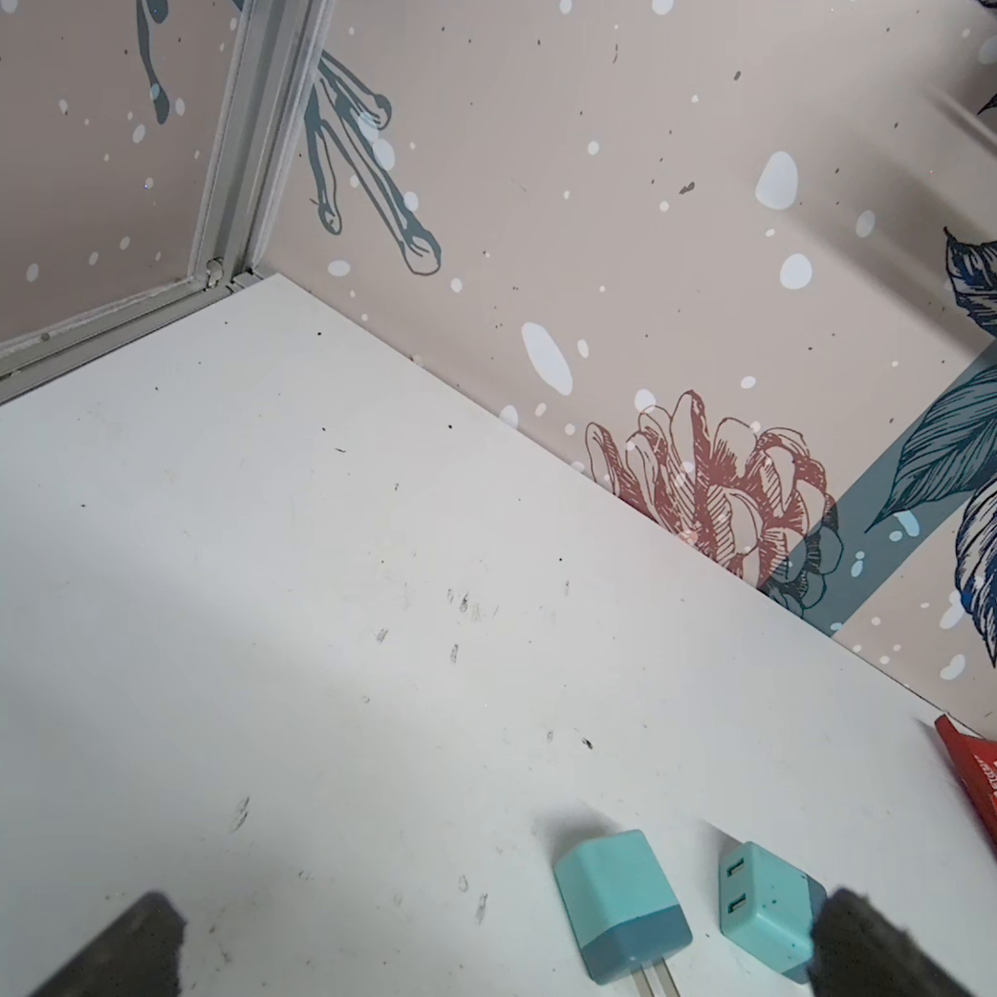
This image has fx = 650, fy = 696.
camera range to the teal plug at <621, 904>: 254mm
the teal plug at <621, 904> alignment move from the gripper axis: right: 53mm, down: 142mm
